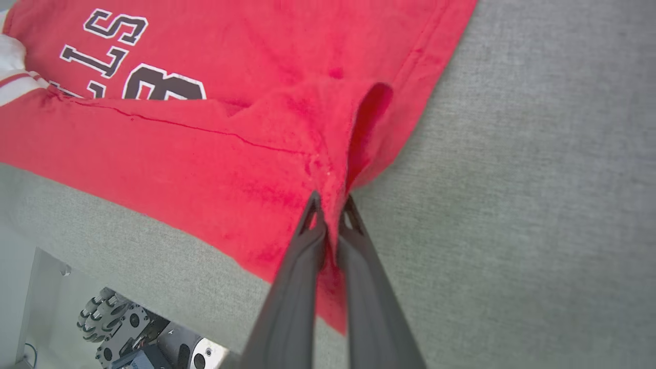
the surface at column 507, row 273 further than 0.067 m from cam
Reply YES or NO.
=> YES
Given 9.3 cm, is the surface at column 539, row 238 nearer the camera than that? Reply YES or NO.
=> NO
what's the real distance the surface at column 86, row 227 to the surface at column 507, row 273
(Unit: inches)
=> 12.1
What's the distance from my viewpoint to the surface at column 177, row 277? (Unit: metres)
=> 0.183
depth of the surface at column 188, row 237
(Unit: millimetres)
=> 176
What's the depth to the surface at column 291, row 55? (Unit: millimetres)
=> 156
